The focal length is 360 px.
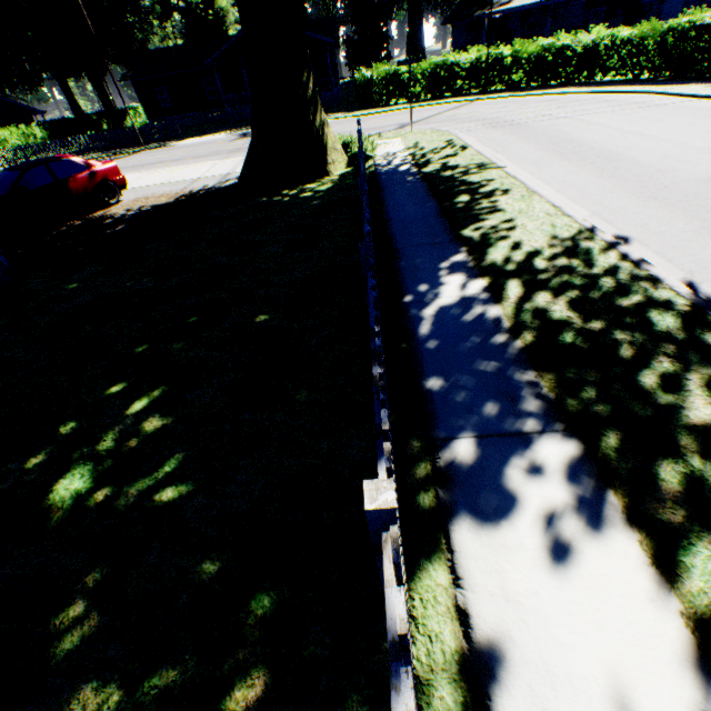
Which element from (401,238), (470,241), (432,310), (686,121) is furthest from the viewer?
(686,121)

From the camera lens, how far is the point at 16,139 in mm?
32188

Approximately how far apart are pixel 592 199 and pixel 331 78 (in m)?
33.3

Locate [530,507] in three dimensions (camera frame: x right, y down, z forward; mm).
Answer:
(1205, 1044, 2447)

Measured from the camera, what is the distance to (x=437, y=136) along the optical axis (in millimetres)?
13609

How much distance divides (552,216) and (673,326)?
3.37 m

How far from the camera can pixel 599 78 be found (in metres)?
19.7

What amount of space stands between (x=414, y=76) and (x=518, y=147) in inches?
723

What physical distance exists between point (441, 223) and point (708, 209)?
14.0ft

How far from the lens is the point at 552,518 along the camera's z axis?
93.4 inches

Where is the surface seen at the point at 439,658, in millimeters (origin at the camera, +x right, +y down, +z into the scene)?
(447, 1614, 1896)

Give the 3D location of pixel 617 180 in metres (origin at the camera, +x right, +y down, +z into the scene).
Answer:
(5.52, -3.69, 7.50)

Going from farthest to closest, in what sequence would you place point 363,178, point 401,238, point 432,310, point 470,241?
point 401,238, point 470,241, point 363,178, point 432,310

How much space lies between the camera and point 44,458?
3543 mm

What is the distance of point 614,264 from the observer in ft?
15.5

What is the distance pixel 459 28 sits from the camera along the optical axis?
34.6 m

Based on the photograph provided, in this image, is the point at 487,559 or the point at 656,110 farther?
the point at 656,110

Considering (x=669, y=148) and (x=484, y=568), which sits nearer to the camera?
(x=484, y=568)

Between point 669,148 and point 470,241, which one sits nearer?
point 470,241

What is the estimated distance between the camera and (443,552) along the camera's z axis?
2295mm

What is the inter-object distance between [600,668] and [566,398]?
1892 millimetres

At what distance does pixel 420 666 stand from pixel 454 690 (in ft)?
0.65

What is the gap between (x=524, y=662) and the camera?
1844 millimetres
